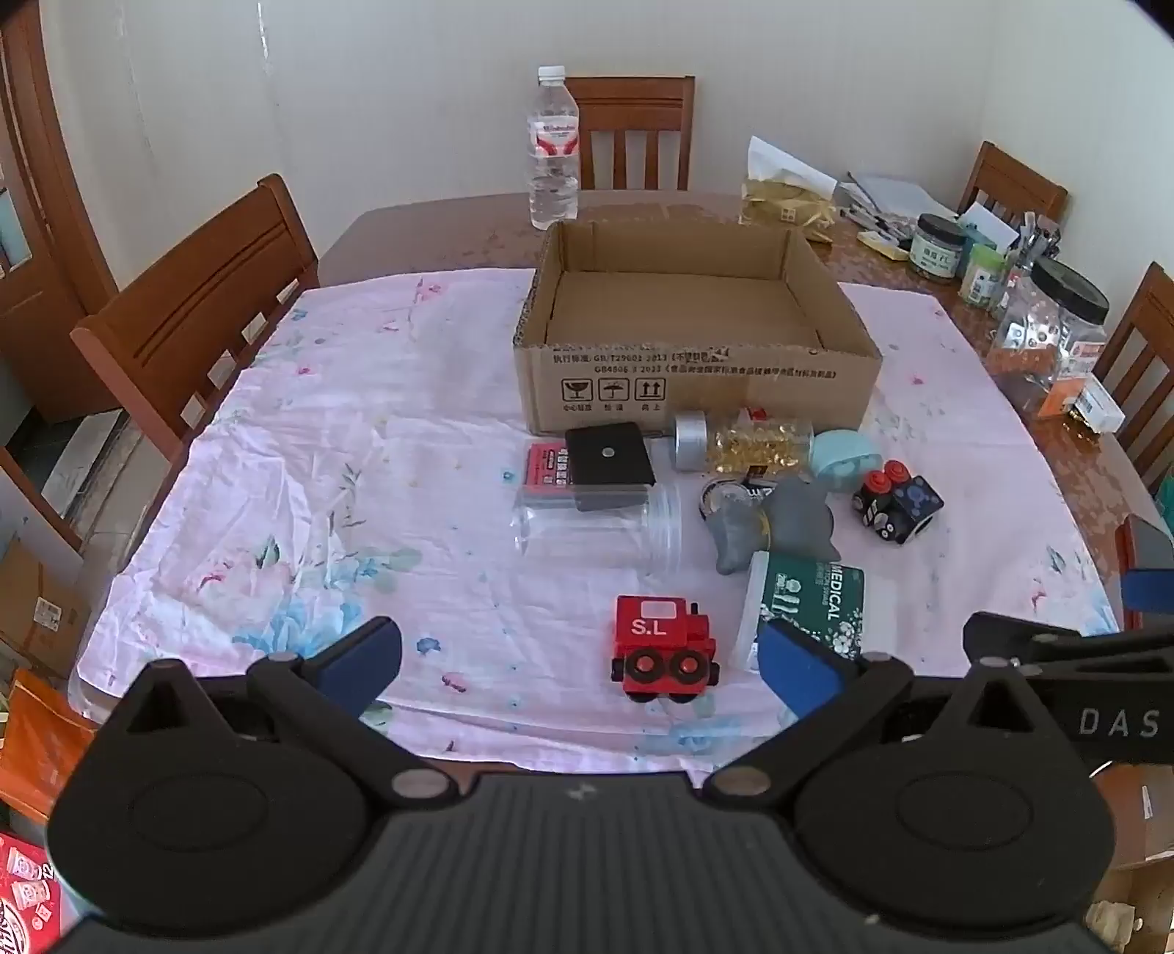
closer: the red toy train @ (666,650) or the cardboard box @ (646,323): the red toy train
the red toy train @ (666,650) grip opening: 5.0 centimeters
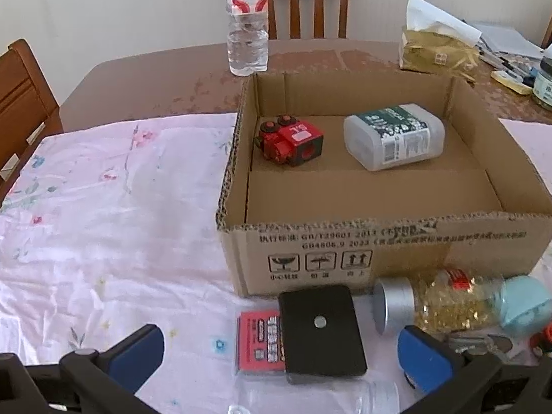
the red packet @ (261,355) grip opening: 3.0 centimeters
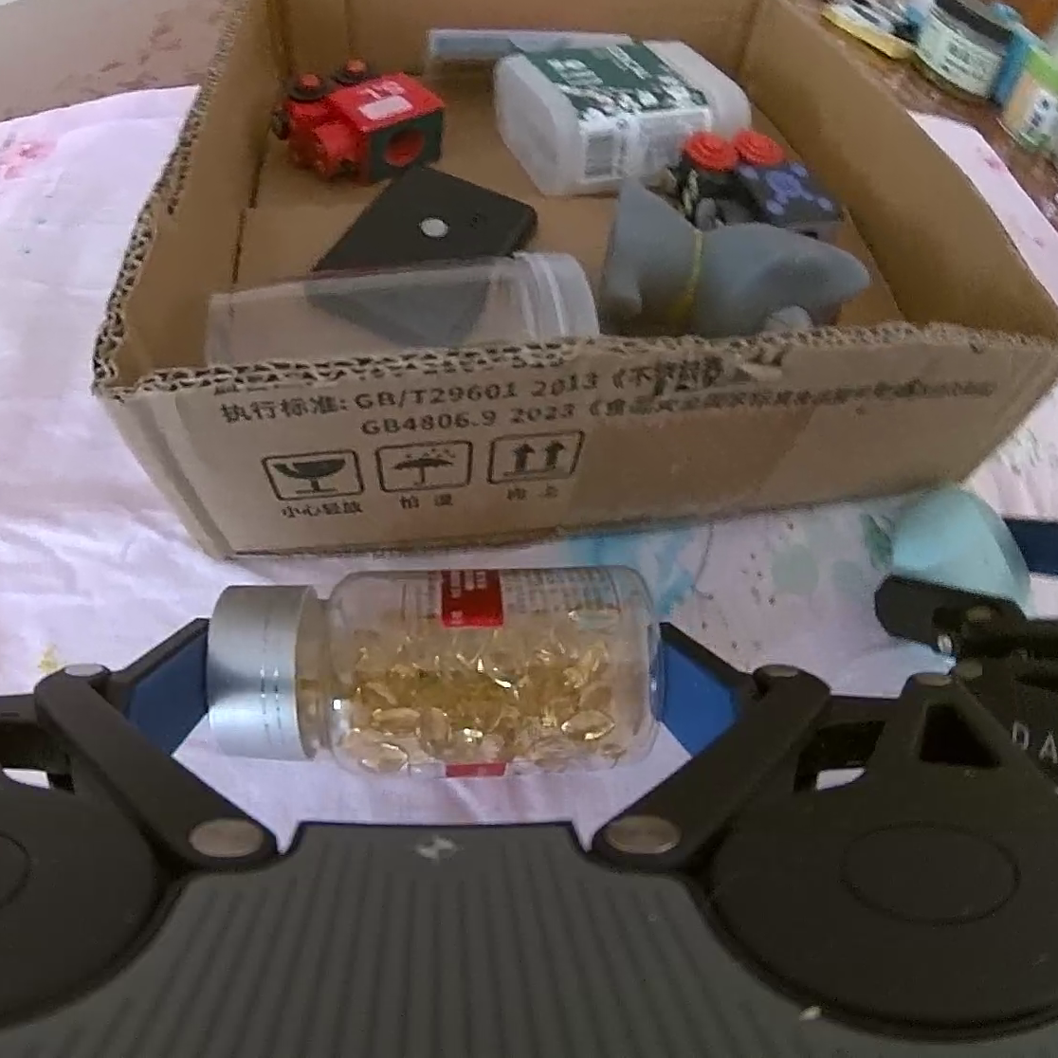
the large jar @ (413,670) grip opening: 4.1 centimeters
